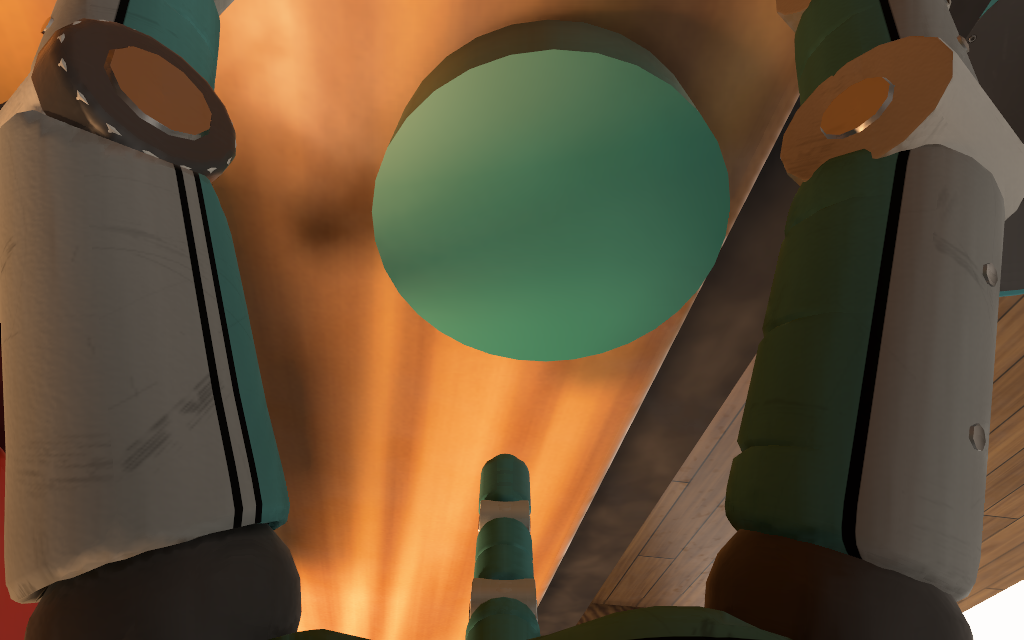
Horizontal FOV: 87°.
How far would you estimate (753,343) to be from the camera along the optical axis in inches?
11.32

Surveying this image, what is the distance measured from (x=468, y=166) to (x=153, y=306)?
0.104m

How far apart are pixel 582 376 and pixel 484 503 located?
0.249 feet

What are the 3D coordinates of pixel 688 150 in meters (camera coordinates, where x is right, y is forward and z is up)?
(0.045, 0.137, 0.043)

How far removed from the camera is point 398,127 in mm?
140

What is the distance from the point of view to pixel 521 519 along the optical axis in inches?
6.88

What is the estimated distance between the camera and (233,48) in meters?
0.148

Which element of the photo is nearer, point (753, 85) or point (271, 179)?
point (753, 85)

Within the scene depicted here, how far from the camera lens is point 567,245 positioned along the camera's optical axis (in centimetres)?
15.6

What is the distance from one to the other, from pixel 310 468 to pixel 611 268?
203 mm

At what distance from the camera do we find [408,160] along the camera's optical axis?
13.9 cm

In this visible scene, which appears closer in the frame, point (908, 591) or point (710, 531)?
point (908, 591)

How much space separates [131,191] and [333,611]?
0.437 m

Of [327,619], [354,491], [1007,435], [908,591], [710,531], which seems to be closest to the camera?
[908,591]

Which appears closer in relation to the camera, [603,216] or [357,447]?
[603,216]

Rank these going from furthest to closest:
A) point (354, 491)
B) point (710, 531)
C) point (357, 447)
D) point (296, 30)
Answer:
point (710, 531) > point (354, 491) > point (357, 447) > point (296, 30)

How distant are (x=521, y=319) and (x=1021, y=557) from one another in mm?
2650

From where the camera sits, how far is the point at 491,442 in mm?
265

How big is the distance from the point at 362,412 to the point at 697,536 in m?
1.878

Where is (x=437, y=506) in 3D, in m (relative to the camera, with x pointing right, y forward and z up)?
(-0.042, 0.305, -0.105)

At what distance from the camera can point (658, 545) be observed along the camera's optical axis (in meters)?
1.891

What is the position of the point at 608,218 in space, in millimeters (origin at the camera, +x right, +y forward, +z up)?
(27, 150, 28)

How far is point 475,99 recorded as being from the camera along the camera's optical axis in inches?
5.08
